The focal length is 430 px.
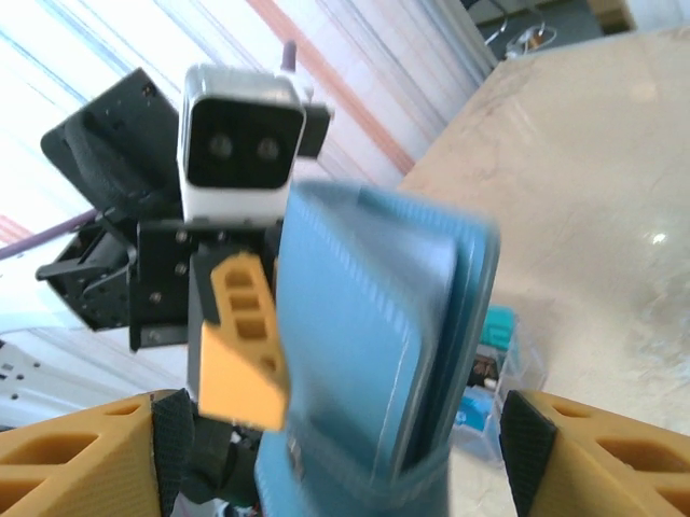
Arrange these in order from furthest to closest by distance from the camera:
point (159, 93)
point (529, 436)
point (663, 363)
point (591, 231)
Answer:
1. point (591, 231)
2. point (663, 363)
3. point (159, 93)
4. point (529, 436)

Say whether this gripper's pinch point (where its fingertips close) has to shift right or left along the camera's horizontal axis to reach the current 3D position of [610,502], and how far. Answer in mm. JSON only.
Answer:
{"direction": "right", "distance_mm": 36}

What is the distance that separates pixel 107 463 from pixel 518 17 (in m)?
3.460

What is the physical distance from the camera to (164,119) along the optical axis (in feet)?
0.728

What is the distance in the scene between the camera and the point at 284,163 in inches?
6.93

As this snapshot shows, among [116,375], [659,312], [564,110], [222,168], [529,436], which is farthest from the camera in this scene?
[116,375]

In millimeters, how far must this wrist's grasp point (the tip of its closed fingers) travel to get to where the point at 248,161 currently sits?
111

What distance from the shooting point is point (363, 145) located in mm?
807

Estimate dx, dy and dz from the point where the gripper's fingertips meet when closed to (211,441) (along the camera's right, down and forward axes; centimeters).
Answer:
(-14.5, 17.1, 37.4)

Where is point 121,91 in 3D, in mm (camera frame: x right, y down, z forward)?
(-111, -83, 212)

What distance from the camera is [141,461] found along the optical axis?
0.246 feet

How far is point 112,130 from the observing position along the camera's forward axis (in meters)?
0.213

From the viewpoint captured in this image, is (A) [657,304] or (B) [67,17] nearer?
(A) [657,304]

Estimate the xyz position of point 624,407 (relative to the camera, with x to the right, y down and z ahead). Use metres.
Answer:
(0.211, 0.114, 0.315)

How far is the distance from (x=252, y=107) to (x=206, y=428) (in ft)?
1.383

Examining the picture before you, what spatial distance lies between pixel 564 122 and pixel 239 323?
22.60 inches

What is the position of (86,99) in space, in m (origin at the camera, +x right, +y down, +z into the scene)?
(-0.379, -0.232, 0.625)

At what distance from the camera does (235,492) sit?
19.09 inches

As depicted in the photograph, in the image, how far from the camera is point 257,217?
0.624ft

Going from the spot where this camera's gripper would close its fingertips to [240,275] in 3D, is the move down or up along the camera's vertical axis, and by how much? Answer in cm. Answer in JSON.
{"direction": "up", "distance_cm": 2.7}

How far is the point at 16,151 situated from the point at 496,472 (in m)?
0.735

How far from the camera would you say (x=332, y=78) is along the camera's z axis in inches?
29.51

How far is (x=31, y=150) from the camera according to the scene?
61.8 cm

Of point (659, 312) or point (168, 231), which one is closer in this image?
point (168, 231)

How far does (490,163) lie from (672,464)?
609mm

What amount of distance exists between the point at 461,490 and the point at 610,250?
26.0cm

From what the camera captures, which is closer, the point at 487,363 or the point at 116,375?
the point at 487,363
